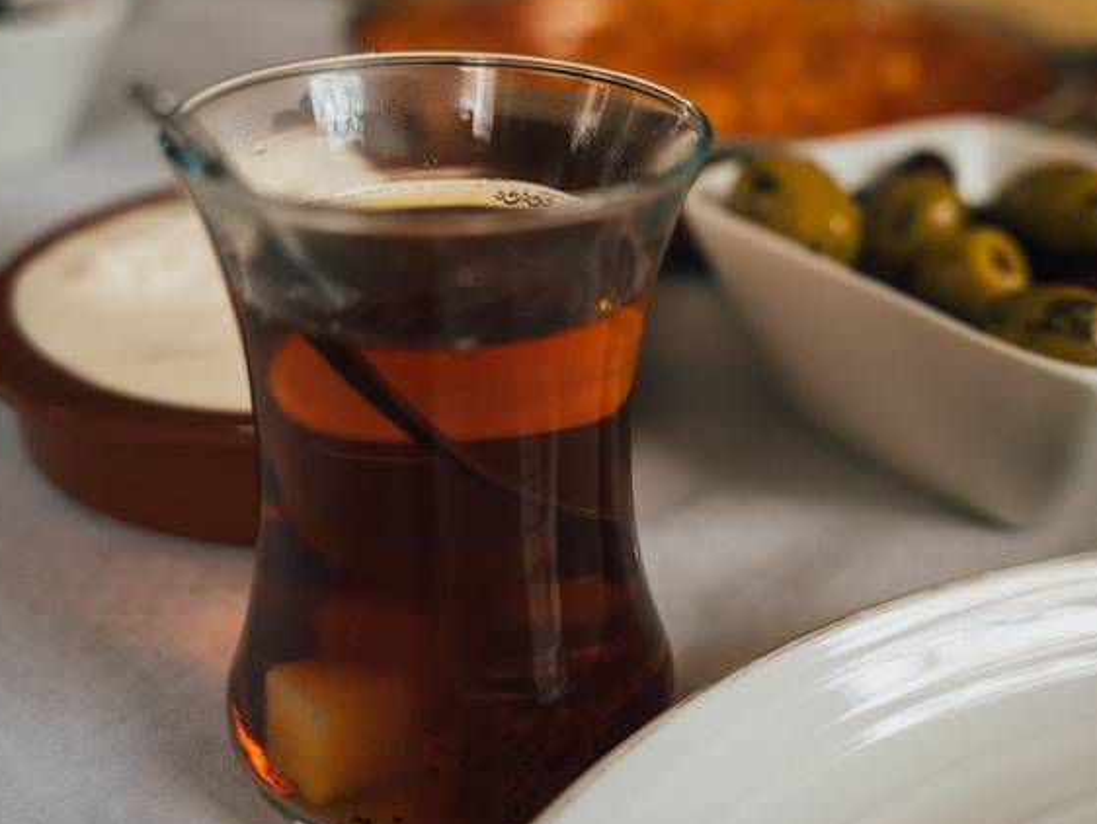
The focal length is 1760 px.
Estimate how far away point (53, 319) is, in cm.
27.8
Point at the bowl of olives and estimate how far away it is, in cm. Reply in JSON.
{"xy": [1006, 297], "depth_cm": 27.8}
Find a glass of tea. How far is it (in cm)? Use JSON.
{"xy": [440, 426], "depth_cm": 20.7}
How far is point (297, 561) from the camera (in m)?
0.22
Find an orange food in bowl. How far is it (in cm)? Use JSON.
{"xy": [736, 45], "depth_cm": 43.7}
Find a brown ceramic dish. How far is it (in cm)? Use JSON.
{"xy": [116, 426], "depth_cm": 25.5}
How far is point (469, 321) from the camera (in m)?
0.20
